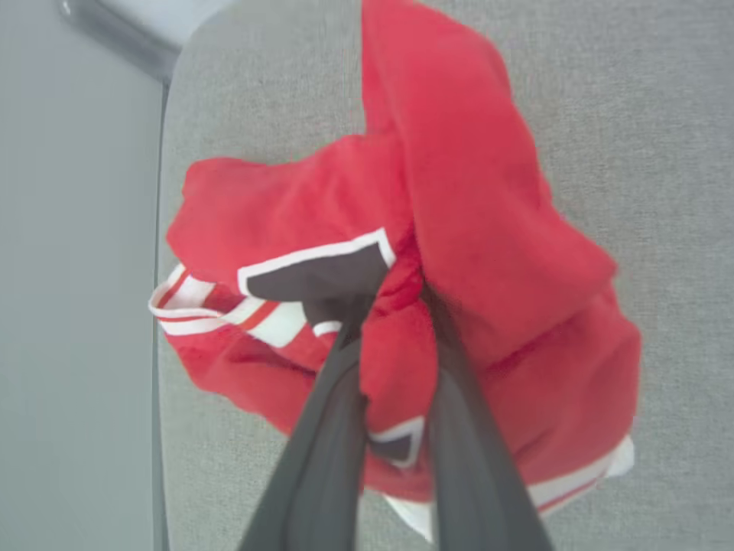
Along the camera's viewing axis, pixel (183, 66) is 295 mm out.
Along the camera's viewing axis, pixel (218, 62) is 276 mm out.
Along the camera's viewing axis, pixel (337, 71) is 239 mm out.
